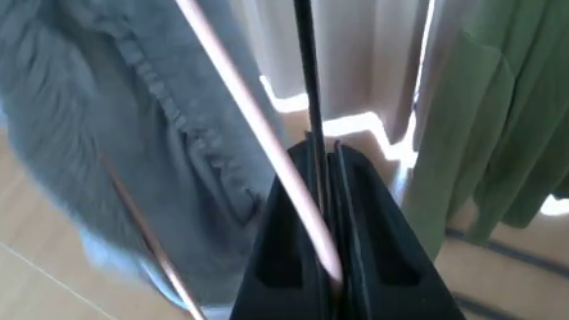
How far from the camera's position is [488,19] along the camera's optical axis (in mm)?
255

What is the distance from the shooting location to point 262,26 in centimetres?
82.3

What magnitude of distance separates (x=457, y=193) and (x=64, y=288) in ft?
3.647

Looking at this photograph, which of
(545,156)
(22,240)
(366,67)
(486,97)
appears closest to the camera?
(486,97)

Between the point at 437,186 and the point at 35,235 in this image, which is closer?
the point at 437,186

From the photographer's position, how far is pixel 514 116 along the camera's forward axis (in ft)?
1.206

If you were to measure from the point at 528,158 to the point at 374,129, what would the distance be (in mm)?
581

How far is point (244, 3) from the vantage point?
805mm

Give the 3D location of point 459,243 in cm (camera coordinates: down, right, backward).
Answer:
(19.7, 41.1, -97.3)

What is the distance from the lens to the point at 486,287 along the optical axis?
926 mm

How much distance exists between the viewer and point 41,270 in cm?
119.4

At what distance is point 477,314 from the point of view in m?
0.917

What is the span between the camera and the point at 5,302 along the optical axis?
3.829 feet

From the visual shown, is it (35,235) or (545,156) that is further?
(35,235)

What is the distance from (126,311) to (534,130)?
3.462 ft

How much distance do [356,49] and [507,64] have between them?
51.4 cm

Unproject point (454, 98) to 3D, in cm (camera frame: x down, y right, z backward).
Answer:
(-4.6, 12.8, -31.5)

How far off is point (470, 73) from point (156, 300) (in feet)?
3.379

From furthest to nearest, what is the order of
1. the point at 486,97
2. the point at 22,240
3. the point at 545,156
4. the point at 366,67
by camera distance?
the point at 22,240 → the point at 366,67 → the point at 545,156 → the point at 486,97

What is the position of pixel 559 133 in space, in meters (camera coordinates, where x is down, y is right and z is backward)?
(-0.028, 0.290, -0.437)

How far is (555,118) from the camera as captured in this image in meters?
0.368

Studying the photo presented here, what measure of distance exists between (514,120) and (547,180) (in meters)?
0.192

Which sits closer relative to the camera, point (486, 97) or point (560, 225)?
point (486, 97)
